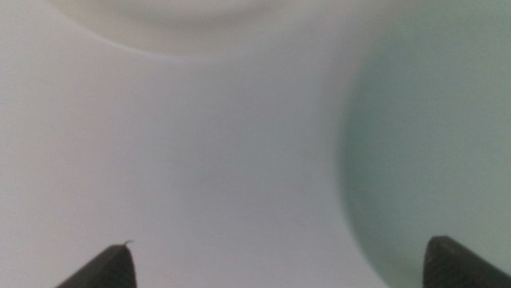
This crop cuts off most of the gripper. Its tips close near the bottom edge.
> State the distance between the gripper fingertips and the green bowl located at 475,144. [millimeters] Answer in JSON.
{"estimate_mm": 188}
